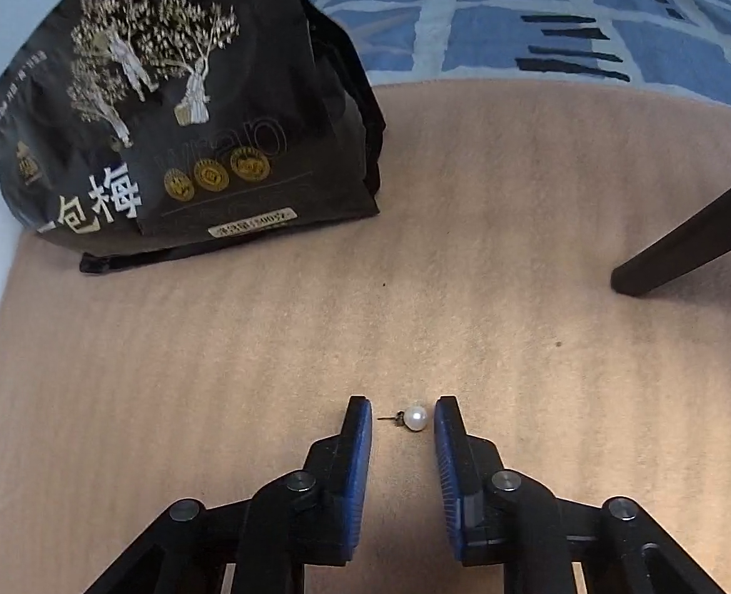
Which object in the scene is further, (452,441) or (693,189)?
(693,189)

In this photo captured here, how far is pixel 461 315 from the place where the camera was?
138mm

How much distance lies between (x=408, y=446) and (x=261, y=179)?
0.114 meters

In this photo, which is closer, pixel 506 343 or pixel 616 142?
pixel 506 343

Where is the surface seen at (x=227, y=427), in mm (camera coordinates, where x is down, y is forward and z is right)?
(54, 148, -59)

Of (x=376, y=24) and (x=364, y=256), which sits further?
(x=376, y=24)

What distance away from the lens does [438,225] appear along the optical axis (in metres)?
0.159

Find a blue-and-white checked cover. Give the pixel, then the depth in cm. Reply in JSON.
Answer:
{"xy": [536, 12], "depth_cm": 24.7}

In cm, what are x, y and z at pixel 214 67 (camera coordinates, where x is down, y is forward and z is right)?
(-8.0, 11.0, -5.5)

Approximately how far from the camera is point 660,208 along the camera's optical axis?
13.0cm

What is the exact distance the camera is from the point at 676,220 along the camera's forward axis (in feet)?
0.409

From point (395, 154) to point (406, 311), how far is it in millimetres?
85

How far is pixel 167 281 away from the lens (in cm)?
19.8

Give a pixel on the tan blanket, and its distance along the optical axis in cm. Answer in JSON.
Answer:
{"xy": [474, 281], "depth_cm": 14.3}

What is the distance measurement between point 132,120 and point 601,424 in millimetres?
214

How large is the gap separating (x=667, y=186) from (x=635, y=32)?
205mm

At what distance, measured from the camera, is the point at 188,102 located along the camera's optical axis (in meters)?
0.121

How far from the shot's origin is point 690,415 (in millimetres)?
94

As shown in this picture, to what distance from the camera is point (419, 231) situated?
160 millimetres
